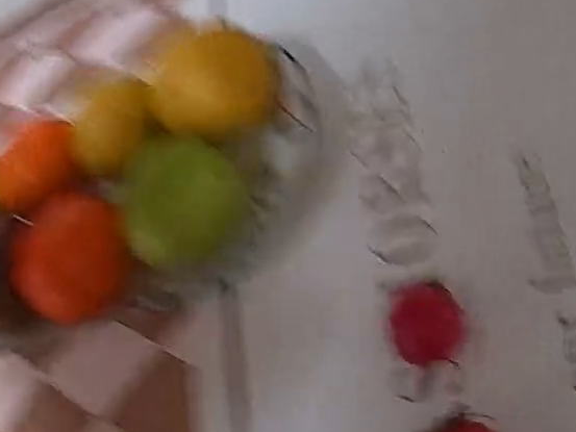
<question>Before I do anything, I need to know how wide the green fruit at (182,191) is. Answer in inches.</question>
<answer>2.2 inches.</answer>
